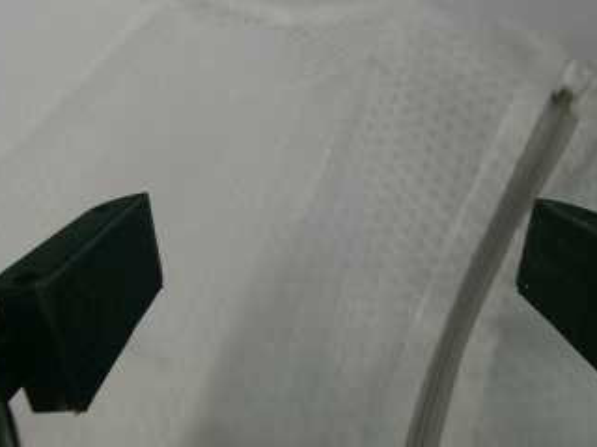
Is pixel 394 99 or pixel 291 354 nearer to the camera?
pixel 291 354

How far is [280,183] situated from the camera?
19.2 cm

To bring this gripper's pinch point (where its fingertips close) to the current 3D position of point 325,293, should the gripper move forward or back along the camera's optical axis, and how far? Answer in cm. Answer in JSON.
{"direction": "forward", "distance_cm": 5.6}

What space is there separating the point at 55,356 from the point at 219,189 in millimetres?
133

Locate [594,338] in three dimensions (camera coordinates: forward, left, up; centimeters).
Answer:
(7.6, -5.7, -2.2)

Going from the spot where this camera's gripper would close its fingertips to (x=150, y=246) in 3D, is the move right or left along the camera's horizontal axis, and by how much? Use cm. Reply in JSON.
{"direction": "left", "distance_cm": 4.7}

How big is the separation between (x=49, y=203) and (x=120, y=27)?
12.4 cm

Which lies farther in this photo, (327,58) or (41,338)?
(327,58)

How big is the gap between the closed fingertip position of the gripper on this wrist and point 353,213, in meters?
0.074

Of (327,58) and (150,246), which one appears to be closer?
(150,246)

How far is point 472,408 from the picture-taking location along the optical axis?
145 mm

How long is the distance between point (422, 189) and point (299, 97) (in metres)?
0.082

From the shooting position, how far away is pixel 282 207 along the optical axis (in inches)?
7.34

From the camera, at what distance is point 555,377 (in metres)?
0.148

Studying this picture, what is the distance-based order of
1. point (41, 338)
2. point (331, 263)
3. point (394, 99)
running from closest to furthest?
point (41, 338) → point (331, 263) → point (394, 99)

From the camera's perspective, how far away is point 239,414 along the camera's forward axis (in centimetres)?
14.8

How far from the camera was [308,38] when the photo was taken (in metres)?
0.235

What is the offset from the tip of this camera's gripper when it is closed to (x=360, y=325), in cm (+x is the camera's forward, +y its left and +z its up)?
(5.0, -1.1, -3.8)

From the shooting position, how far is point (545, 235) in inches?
3.43

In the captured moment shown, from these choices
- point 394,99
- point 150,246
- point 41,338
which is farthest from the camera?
point 394,99

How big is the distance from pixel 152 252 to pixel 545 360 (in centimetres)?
14.8

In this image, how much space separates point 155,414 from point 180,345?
25 mm

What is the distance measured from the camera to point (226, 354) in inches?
6.21

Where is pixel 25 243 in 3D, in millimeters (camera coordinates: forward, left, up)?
(184, 122, -9)

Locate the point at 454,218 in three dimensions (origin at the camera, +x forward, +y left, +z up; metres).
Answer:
(0.181, -0.071, 0.002)

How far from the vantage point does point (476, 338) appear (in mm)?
157

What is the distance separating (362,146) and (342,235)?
5.0 cm
